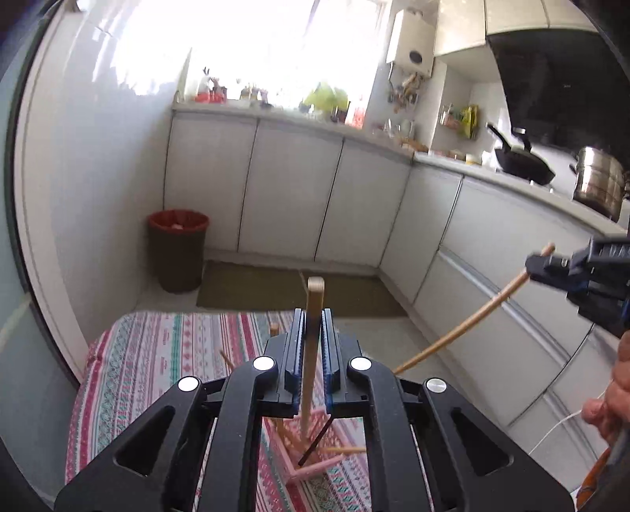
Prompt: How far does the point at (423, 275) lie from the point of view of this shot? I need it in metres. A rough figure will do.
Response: 1.01

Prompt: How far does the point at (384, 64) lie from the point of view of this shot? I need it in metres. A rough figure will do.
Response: 1.26

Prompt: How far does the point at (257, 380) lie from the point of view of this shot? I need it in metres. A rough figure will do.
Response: 0.07

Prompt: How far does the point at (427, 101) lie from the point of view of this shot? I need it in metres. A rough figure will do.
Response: 1.31

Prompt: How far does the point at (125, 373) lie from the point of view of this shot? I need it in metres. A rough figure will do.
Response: 0.29

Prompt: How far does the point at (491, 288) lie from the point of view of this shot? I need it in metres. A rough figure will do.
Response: 0.65

